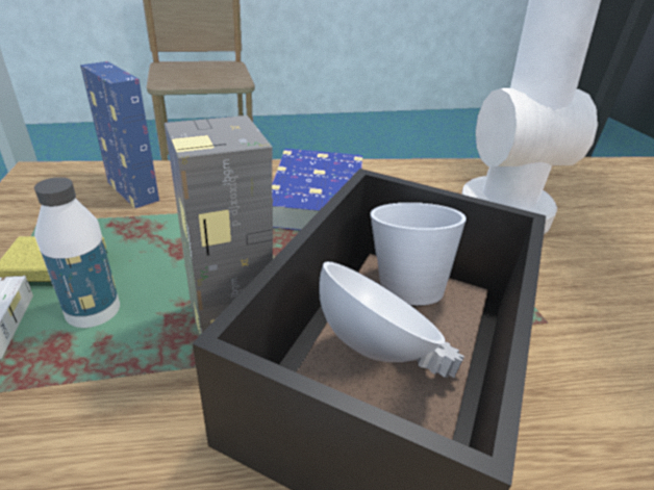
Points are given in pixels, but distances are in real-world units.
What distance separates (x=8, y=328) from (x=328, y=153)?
0.500 metres

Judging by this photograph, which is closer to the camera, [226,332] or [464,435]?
[226,332]

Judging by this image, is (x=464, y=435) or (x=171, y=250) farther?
(x=171, y=250)

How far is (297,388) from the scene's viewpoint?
27.3 cm

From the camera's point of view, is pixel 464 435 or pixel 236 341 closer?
pixel 236 341

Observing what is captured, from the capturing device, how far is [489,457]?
0.247m

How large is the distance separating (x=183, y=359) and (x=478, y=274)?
0.326 metres

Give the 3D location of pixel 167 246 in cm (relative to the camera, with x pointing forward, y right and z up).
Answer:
(57.7, -20.3, -0.1)

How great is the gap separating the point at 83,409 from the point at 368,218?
1.126 ft

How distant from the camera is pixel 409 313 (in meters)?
0.408

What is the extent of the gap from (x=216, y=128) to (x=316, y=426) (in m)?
0.241

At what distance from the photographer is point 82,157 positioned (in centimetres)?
228.7

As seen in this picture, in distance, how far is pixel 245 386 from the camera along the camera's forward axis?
29.5 centimetres

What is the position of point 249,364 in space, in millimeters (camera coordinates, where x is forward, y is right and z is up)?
(285, -49, -75)

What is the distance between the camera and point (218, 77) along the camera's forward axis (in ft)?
6.507

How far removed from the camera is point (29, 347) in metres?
0.432

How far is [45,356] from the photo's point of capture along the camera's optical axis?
42.6 centimetres
